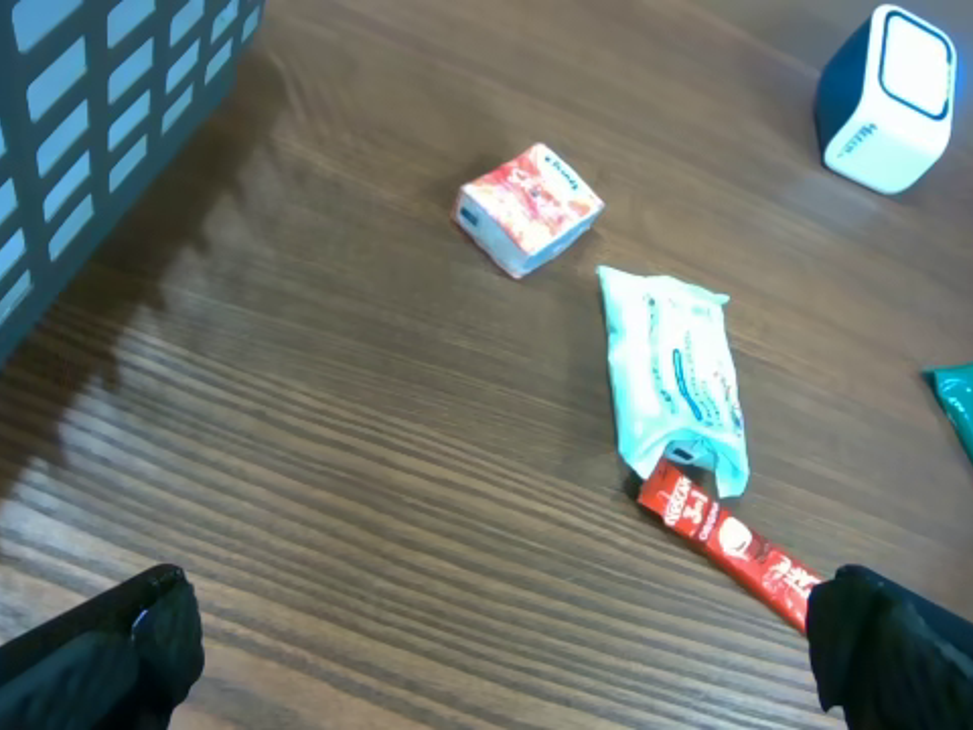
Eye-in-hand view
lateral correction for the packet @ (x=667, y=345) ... right
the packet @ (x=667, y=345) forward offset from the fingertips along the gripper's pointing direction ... 0.24 meters
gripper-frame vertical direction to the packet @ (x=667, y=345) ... down
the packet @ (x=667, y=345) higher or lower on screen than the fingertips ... higher
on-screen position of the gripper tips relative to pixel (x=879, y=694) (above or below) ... above
